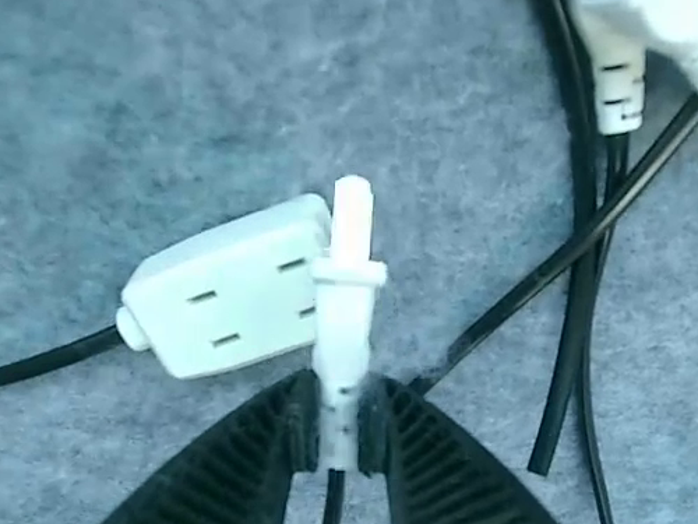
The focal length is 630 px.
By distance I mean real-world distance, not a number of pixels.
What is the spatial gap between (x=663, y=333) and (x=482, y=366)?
5.0 centimetres

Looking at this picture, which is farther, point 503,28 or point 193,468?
point 503,28

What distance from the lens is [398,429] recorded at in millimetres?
111

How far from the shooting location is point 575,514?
19.9 centimetres

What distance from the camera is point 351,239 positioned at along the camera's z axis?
12.0 centimetres

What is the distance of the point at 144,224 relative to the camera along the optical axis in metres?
0.154

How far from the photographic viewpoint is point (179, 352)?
14.7cm

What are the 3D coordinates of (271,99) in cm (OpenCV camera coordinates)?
(-1.7, -3.6, 14.2)

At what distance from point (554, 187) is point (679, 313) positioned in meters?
0.053

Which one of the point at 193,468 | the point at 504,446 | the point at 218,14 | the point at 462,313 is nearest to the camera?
the point at 193,468

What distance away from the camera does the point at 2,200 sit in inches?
5.95

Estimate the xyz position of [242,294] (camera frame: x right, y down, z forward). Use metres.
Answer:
(-0.024, 0.007, 0.140)

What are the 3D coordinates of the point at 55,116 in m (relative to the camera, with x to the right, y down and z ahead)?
(-0.065, -0.032, 0.143)

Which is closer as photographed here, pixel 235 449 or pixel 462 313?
pixel 235 449

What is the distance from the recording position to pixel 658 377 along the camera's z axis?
176mm

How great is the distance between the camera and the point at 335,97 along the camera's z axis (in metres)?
0.141

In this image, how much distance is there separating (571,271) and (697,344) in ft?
0.156

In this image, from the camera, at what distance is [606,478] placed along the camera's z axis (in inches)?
7.57

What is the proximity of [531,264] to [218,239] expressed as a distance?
0.078m

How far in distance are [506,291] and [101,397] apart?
0.114 meters

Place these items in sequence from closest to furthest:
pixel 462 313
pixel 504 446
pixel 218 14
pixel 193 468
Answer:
pixel 193 468, pixel 218 14, pixel 462 313, pixel 504 446

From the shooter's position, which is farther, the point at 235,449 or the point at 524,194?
the point at 524,194

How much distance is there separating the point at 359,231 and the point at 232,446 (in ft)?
0.148
